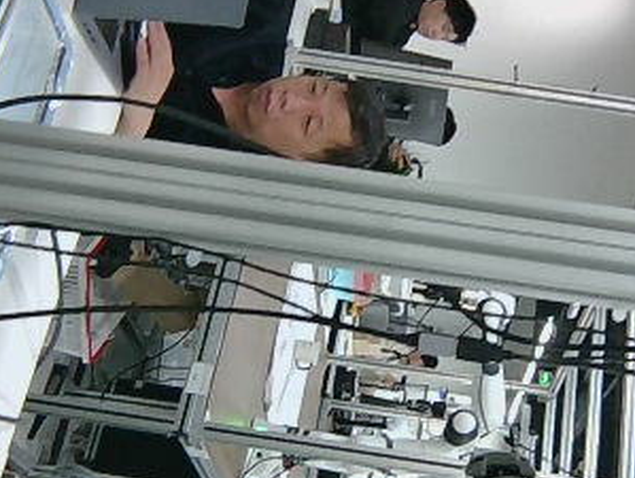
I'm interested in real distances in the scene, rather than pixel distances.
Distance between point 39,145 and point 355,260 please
20.9 cm

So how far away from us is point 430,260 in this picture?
61.1 cm

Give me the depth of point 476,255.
60.4 cm

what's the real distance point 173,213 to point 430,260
16.4 cm

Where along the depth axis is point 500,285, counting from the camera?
61.6 cm

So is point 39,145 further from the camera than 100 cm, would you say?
no

